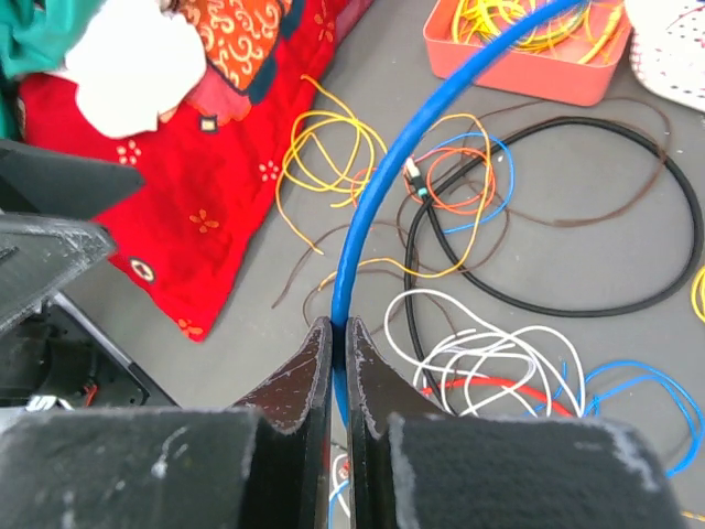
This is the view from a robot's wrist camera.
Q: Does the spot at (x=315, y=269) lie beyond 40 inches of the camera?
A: No
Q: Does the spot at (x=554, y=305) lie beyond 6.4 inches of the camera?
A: Yes
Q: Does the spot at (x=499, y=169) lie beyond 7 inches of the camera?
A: Yes
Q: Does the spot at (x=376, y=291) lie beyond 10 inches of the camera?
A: Yes
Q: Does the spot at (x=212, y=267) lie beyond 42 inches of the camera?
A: No
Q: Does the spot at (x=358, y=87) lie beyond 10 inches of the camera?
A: Yes
